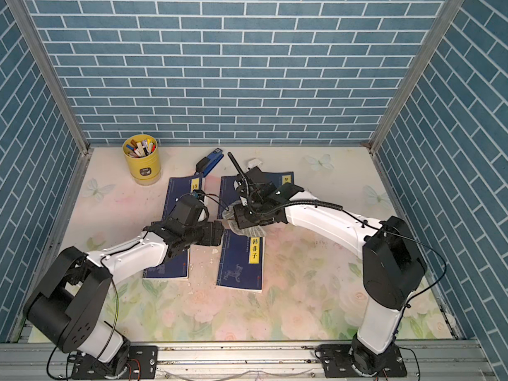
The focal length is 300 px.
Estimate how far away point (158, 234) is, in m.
0.648
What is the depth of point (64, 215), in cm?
106.2
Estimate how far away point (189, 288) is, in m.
0.873
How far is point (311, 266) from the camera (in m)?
0.923
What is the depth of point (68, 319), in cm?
43.9
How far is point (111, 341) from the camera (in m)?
0.616
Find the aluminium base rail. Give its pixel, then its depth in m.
(169, 363), 0.764 m
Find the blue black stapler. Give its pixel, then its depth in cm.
(204, 166), 110.8 cm
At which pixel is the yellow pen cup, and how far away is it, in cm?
(143, 160), 100.4 cm
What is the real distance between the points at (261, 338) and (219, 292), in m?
0.162
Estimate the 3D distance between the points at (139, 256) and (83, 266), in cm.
10.1
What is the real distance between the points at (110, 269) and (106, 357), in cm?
25.9
